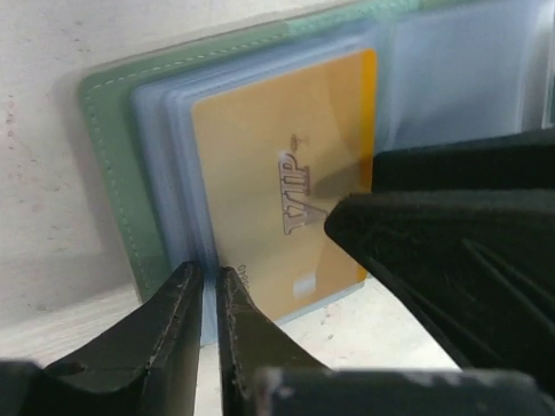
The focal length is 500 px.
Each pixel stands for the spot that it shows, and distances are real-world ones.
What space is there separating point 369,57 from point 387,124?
28 millimetres

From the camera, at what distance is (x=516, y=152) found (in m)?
0.150

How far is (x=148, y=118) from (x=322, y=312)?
0.115 meters

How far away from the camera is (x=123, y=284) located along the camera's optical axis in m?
0.151

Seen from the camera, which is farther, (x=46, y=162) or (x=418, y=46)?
(x=418, y=46)

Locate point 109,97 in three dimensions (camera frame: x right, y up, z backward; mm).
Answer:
(-43, 28, -122)

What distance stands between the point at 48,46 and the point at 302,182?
0.255 ft

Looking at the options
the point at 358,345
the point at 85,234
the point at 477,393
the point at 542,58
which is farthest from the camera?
the point at 358,345

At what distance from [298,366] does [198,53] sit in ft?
0.282

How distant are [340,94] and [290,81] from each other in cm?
1.7

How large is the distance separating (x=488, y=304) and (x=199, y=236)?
0.077 metres

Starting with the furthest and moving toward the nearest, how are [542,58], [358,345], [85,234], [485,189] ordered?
[358,345]
[542,58]
[485,189]
[85,234]

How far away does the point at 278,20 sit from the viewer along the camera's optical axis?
0.446 feet

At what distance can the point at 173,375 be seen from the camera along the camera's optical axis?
0.281 ft

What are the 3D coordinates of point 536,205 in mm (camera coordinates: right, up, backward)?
(55, 1, -112)

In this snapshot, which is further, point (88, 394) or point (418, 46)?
point (418, 46)

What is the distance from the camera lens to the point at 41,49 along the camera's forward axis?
0.362ft

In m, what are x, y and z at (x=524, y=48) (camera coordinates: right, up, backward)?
(0.085, 0.055, -0.181)

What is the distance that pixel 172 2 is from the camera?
0.120 metres

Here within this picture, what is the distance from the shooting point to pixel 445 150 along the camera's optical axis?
0.158m

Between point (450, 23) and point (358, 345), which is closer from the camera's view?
point (450, 23)

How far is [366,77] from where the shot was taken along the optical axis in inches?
5.68

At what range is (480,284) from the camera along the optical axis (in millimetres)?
124
